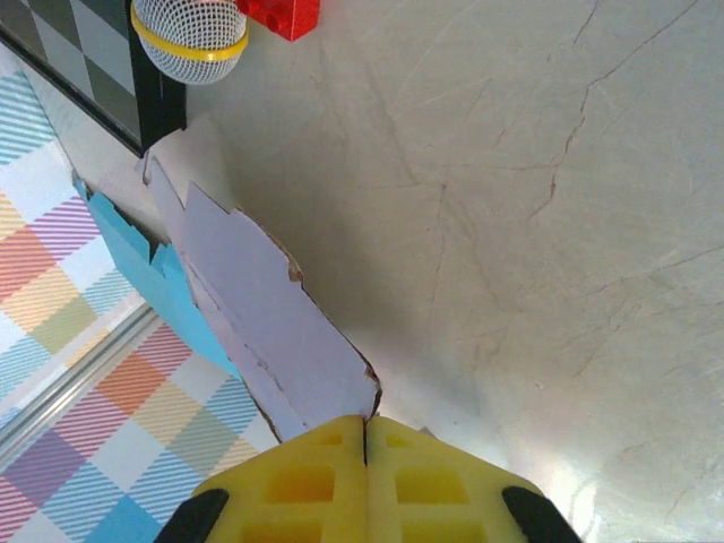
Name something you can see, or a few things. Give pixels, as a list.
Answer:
- white mesh ball (189, 34)
- sheet (272, 317)

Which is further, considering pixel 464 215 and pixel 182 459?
pixel 182 459

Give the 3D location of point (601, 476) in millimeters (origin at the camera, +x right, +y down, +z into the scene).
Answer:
(186, 155, 334)

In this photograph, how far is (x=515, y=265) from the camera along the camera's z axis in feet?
0.78

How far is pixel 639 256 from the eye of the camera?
192mm

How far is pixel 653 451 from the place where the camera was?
27.8 cm

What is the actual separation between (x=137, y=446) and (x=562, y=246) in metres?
0.78

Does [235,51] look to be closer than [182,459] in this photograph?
Yes

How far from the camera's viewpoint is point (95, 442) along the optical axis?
74.6 cm

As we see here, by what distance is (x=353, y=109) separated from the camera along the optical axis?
22.7cm

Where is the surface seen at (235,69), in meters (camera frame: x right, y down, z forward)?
(-0.070, -0.118, 0.256)

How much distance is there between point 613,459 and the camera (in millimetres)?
309

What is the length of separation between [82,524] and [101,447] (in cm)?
11.3

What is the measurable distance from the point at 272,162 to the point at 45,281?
0.50 metres

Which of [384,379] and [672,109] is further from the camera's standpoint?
[384,379]

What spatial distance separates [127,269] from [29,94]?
274mm

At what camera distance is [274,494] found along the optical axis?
0.07 m

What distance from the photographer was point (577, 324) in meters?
0.24
